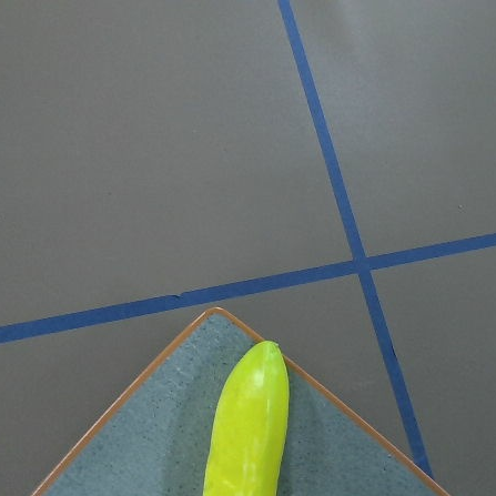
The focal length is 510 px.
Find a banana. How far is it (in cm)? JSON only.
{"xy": [248, 437], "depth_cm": 25.2}
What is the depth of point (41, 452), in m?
0.30
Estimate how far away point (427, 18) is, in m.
0.46
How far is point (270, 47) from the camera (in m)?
0.42
